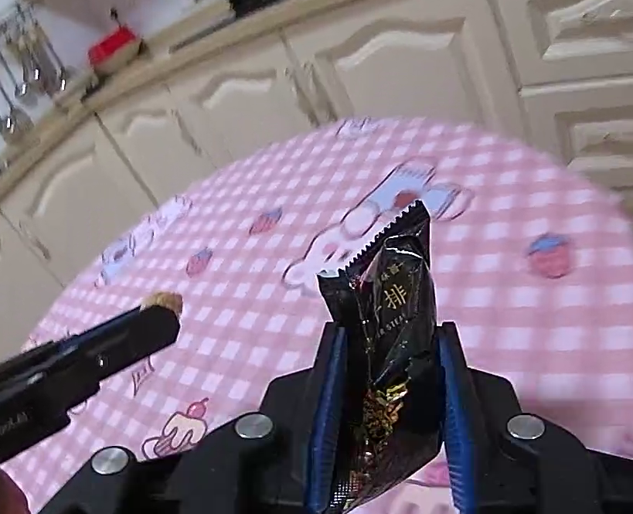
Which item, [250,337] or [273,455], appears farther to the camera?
[250,337]

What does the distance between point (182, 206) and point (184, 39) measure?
2.659ft

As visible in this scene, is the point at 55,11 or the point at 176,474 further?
the point at 55,11

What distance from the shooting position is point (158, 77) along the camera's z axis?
3.628ft

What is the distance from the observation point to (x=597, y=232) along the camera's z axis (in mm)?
219

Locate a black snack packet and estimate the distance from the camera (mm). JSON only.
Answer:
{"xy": [387, 294], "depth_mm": 123}

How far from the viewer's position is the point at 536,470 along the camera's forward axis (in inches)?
2.67

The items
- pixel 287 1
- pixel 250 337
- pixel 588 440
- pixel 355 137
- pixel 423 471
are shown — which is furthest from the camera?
pixel 287 1

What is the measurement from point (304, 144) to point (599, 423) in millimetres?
383

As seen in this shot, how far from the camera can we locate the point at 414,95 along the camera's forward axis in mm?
817

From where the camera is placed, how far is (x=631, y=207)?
0.759 metres

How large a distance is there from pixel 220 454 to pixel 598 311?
180 mm

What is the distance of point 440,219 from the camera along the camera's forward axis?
28.9 centimetres

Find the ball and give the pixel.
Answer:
(161,298)

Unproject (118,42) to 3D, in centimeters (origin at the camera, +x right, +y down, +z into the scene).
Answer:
(-85.9, -85.9, 173.2)

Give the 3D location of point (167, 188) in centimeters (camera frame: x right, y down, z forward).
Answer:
(-47.6, -20.8, 145.1)

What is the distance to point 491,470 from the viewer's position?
72 mm

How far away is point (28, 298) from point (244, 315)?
47.19 inches

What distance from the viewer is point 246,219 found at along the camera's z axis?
0.411 meters
